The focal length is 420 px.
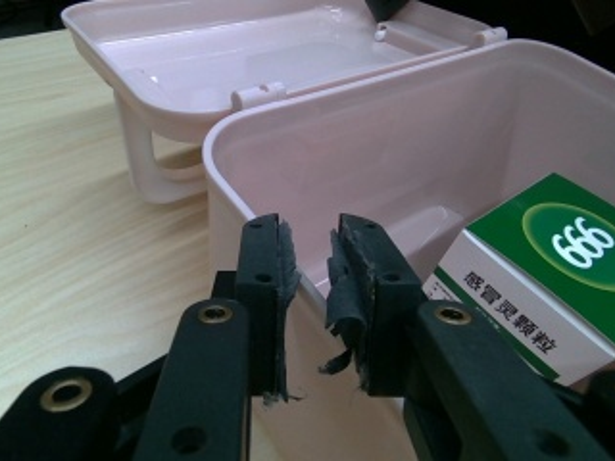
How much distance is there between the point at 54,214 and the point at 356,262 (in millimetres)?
240

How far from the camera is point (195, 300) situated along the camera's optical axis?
0.776 feet

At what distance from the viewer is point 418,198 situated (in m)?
0.292

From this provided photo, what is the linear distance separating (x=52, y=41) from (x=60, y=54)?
0.028m

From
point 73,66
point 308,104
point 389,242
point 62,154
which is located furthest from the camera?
point 73,66

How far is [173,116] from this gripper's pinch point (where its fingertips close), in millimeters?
83

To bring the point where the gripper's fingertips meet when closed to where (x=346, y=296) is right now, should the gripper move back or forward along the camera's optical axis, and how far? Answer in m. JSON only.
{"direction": "back", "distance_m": 0.025}

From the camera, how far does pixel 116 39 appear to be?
0.250 m

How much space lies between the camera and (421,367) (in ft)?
0.240

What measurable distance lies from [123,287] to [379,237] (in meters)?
0.186

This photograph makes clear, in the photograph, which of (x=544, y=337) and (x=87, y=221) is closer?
(x=544, y=337)

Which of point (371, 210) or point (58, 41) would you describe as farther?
point (58, 41)

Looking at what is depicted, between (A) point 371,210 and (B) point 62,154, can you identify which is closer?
(A) point 371,210

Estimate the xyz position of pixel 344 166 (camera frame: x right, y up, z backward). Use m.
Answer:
(0.018, 0.032, -0.208)

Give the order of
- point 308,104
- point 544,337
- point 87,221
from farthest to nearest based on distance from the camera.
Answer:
point 87,221
point 544,337
point 308,104

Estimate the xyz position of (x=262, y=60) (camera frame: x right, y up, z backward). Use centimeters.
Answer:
(-3.0, 11.0, -26.8)

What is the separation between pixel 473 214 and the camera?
0.311 meters

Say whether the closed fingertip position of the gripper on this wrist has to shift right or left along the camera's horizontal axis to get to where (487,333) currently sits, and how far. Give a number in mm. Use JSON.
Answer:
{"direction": "right", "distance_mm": 27}

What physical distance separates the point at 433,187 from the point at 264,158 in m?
0.164

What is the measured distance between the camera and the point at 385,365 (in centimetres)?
8.1

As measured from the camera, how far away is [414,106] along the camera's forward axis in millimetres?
211

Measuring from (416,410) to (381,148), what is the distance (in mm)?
162

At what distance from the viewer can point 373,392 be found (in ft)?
0.269

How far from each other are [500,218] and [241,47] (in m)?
0.194

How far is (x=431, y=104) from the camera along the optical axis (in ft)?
0.722

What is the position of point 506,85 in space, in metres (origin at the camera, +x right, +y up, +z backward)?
(0.112, 0.082, -0.245)

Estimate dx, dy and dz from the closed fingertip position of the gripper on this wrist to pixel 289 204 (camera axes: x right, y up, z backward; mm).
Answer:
(-10, 14, -86)
